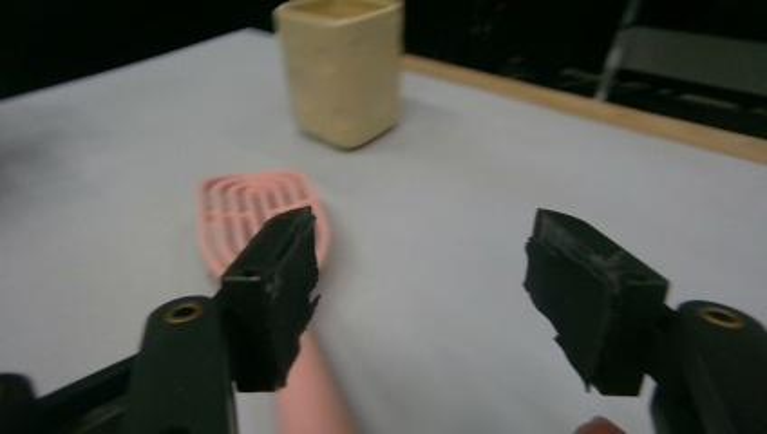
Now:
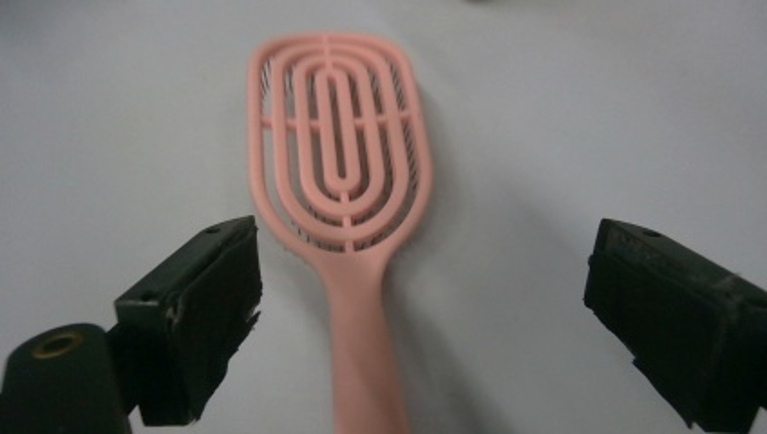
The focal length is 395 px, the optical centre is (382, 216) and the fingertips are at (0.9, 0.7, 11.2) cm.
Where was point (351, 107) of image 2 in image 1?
[269, 204]
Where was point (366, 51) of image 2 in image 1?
[278, 177]
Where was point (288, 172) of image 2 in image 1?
[228, 244]
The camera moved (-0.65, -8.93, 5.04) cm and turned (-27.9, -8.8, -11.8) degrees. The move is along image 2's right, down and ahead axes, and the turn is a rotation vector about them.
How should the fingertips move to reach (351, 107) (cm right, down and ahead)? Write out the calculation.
Match in image 1: (269, 204)
Lens distortion: small
With the camera's turn undone = (269, 204) rotated by (27.9, 8.8, 11.8) degrees = (348, -25)
Shift in y = -25 - 107 = -132 px
Pixels from centre = -25 - 216 = -241 px
Depth = (focal length · move down - pixels from centre · move ahead) / shift = (395 · (-8.93) - (-241) · 5.04) / (-132) = (-3527.35 - (-1214.64)) / (-132) = -2312.71 / (-132) = 17.5 cm
Right of the camera = (x - centre x) · depth / focal length = (351 - 382) · 17.5 / 395 = -1.4 cm
Down from the camera = (y - centre y) · depth / focal length = (107 - 216) · 17.5 / 395 = -4.8 cm
Offset = (right, down, depth) - fingertips = (-1.4, -4.8, 17.5) - (0.9, 0.7, 11.2) = (-2.3, -5.5, 6.3) cm
Would closing now pinch that exact spot? no
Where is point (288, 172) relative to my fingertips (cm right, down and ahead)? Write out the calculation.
Match in image 1: (228, 244)
Lens distortion: small
With the camera's turn undone = (228, 244) rotated by (27.9, 8.8, 11.8) degrees = (301, 17)
Shift in y = 17 - 172 = -155 px
Pixels from centre = 17 - 216 = -199 px
Depth = (focal length · move down - pixels from centre · move ahead) / shift = (395 · (-8.93) - (-199) · 5.04) / (-155) = (-3527.35 - (-1002.96)) / (-155) = -2524.39 / (-155) = 16.3 cm
Right of the camera = (x - centre x) · depth / focal length = (288 - 382) · 16.3 / 395 = -3.9 cm
Down from the camera = (y - centre y) · depth / focal length = (172 - 216) · 16.3 / 395 = -1.8 cm
Offset = (right, down, depth) - fingertips = (-3.9, -1.8, 16.3) - (0.9, 0.7, 11.2) = (-4.8, -2.5, 5.1) cm
Would closing now pinch that exact spot? no
